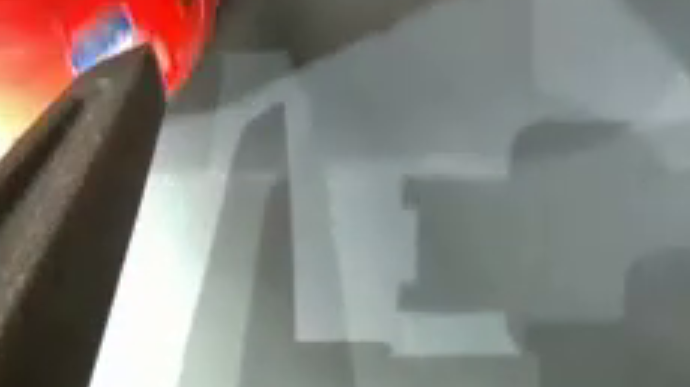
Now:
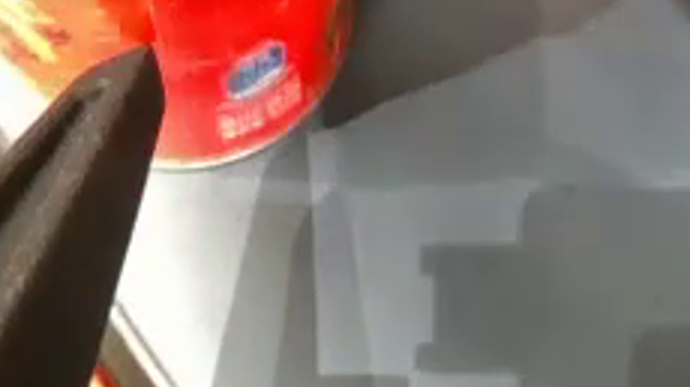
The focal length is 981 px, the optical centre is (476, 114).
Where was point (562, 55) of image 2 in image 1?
[456, 12]
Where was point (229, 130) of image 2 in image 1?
hidden
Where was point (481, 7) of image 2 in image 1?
out of view
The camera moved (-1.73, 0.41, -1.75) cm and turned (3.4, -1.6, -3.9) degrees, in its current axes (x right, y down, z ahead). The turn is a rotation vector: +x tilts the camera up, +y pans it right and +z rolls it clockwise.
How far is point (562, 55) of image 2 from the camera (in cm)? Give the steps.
Same point in image 1: (456, 12)
Lens distortion: small
Without the rotation = (456, 12) rotated by (-3.4, 1.6, 3.9) degrees = (488, 70)
Shift in x = 488 - 562 = -74 px
Pixels from centre = 488 - 476 = 12 px
Depth = (focal length * move right - pixels from centre * move ahead) / shift = (981 * (-1.73) - 12 * (-1.75)) / (-74) = (-1697.13 - (-21)) / (-74) = -1676.13 / (-74) = 22.7 cm
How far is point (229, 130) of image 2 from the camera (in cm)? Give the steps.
Same point in image 1: hidden, so can't triangulate
Depth ≈ 17.9 cm
